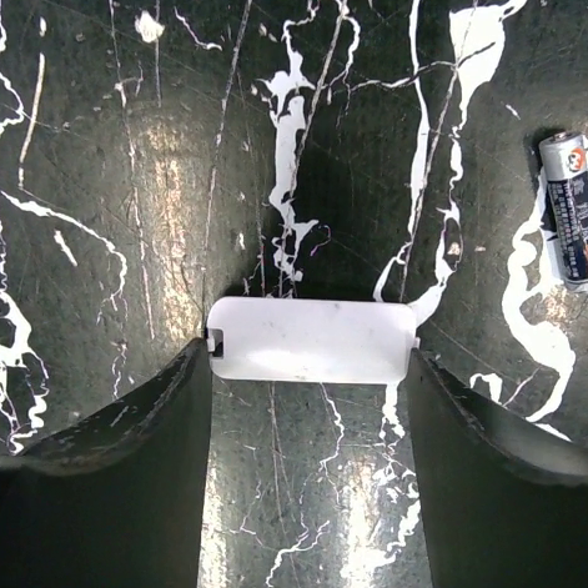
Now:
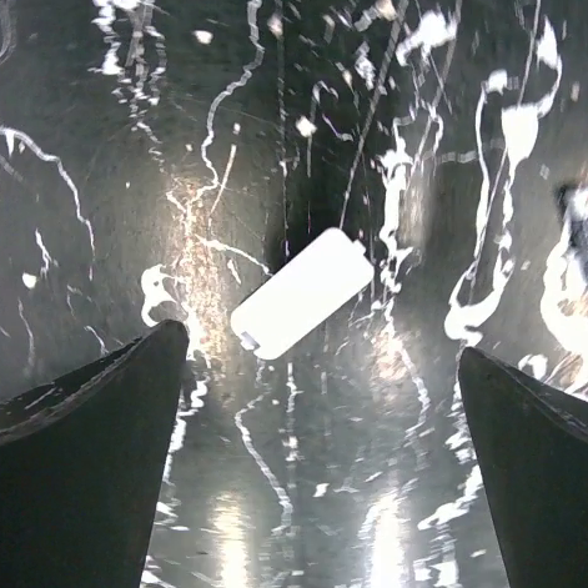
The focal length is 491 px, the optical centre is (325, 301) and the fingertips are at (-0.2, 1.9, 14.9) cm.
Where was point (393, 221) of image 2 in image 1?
[289, 178]
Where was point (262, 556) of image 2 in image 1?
out of view
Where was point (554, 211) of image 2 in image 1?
[525, 170]
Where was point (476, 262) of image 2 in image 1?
[410, 243]
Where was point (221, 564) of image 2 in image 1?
out of view
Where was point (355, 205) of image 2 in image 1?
[231, 153]
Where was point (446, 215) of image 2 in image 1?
[366, 170]
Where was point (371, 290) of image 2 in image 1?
[261, 277]
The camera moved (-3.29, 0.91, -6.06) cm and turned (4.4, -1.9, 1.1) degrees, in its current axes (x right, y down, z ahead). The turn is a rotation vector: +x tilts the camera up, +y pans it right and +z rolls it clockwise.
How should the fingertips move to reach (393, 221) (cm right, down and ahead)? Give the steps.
Same point in image 1: (289, 178)
Lens distortion: small
With the camera's turn undone = (289, 178) rotated by (-4.4, 1.9, -1.1) degrees = (304, 218)
Shift in x = 304 - 393 = -89 px
Pixels from centre = 304 - 325 = -21 px
Depth = (focal length * move right - pixels from centre * move ahead) / shift = (491 * (-3.29) - (-21) * (-6.06)) / (-89) = (-1615.39 - 127.26) / (-89) = -1742.65 / (-89) = 19.6 cm
Right of the camera = (x - centre x) * depth / focal length = (393 - 325) * 19.6 / 491 = 2.7 cm
Down from the camera = (y - centre y) * depth / focal length = (221 - 301) * 19.6 / 491 = -3.2 cm
From the fingertips = (right, down, depth) - fingertips = (2.7, -3.2, 19.6) - (-0.2, 1.9, 14.9) = (2.9, -5.1, 4.7) cm
Would closing now pinch that exact spot? no
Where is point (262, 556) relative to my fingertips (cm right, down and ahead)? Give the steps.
Same point in image 1: out of view, so can't triangulate
Depth by eye ~ 25.2 cm
Right of the camera = (x - centre x) * depth / focal length = (262 - 325) * 25.2 / 491 = -3.2 cm
Down from the camera = (y - centre y) * depth / focal length = (556 - 301) * 25.2 / 491 = 13.1 cm
From the fingertips = (right, down, depth) - fingertips = (-3.2, 13.1, 25.2) - (-0.2, 1.9, 14.9) = (-3.0, 11.2, 10.3) cm
Would closing now pinch that exact spot? no
